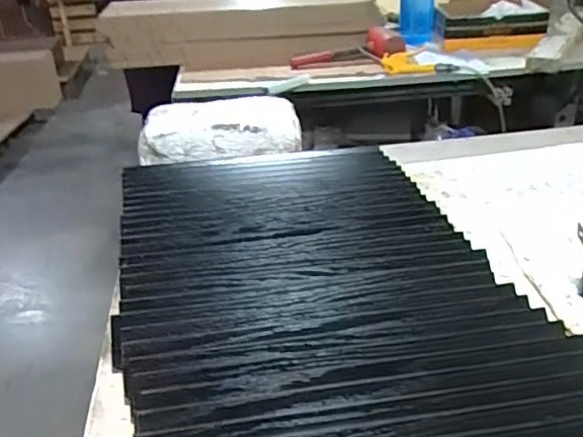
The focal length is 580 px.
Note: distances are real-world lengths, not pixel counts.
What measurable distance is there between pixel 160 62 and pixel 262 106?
1.15m

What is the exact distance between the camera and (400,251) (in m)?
0.66

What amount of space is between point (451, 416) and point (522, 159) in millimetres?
631

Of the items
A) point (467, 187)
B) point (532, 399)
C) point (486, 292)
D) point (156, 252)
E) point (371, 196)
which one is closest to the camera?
point (532, 399)

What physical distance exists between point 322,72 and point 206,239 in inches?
38.52

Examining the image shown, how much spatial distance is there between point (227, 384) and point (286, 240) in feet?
0.79

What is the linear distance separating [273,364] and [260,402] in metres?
0.04

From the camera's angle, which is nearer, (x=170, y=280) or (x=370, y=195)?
(x=170, y=280)

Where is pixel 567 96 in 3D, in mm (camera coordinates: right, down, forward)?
(969, -429, 2006)

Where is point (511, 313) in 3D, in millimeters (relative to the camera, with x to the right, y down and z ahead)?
(213, 92, 555)

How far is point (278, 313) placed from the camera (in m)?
0.58

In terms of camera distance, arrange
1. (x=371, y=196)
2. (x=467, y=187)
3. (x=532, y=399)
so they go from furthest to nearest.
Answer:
(x=467, y=187) → (x=371, y=196) → (x=532, y=399)

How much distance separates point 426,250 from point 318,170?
0.26 m

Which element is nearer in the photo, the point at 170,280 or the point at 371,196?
the point at 170,280

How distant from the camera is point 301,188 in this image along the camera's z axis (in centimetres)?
81.4

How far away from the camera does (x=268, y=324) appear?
563 mm

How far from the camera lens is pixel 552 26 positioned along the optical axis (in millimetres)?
1735

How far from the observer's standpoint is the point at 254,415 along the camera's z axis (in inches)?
18.27

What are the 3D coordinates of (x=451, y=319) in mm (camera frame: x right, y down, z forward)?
(154, 96, 551)

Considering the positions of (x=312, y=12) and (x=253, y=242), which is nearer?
(x=253, y=242)

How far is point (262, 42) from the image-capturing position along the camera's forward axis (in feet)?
6.38

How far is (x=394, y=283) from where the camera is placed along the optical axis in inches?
23.87

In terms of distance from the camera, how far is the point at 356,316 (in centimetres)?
56.7
